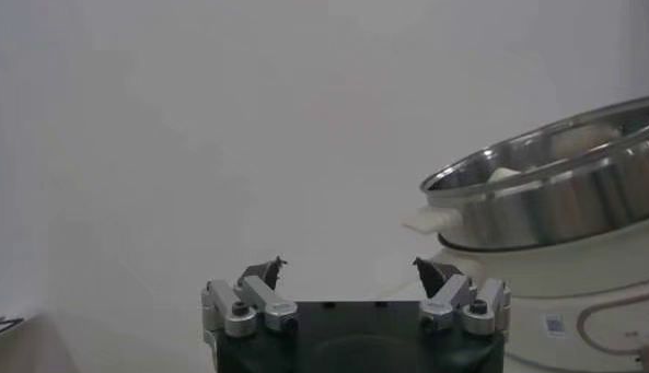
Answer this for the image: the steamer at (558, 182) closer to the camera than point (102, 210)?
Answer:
Yep
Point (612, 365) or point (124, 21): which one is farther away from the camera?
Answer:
Point (124, 21)
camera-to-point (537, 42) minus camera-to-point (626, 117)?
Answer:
36.9 cm
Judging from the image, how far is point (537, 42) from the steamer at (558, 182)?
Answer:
66.7 cm
